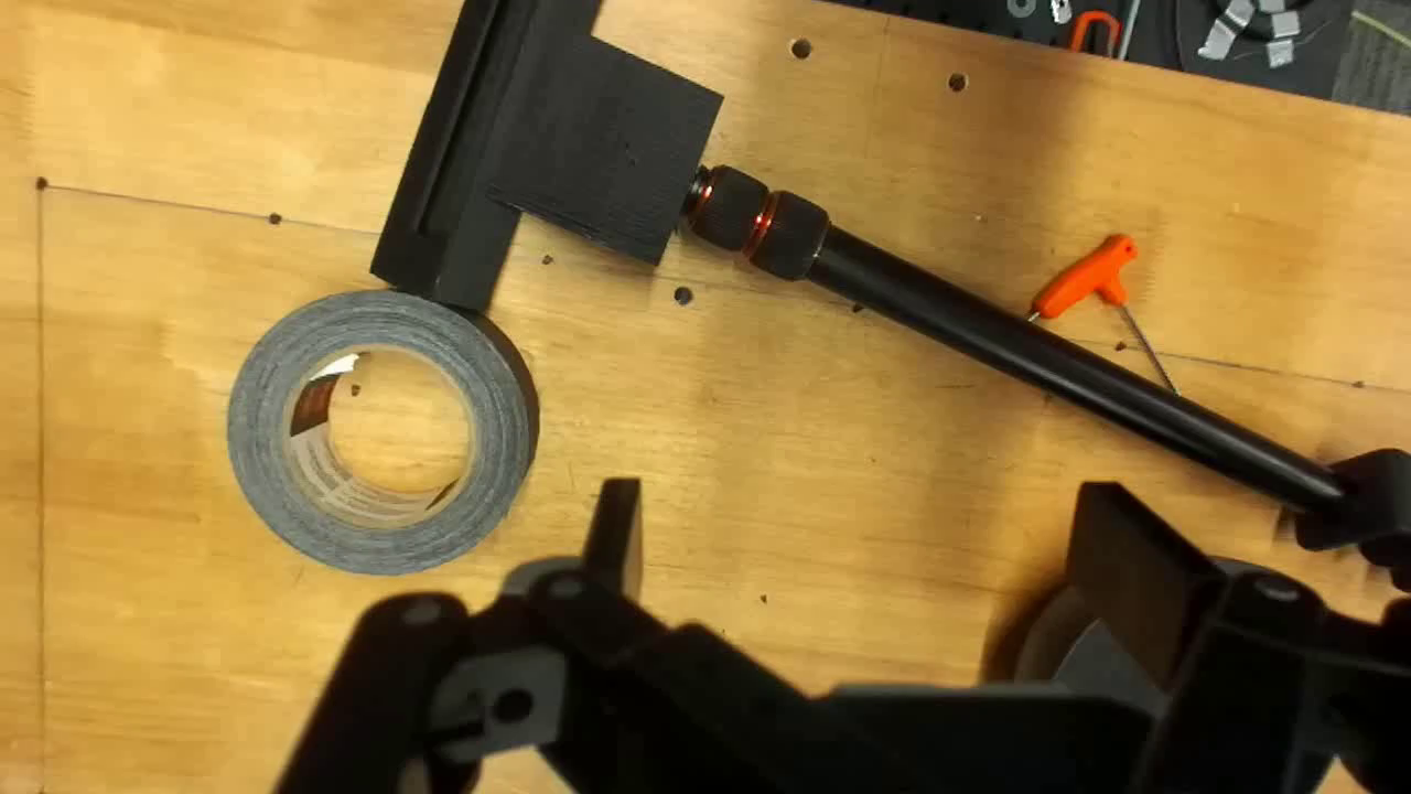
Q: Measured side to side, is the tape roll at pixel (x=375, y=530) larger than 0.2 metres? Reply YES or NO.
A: NO
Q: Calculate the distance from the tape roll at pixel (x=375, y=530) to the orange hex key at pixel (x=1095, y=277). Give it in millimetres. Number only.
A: 369
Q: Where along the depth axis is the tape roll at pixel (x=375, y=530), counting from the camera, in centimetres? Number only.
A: 35.9
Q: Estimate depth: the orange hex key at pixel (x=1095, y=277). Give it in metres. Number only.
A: 0.413
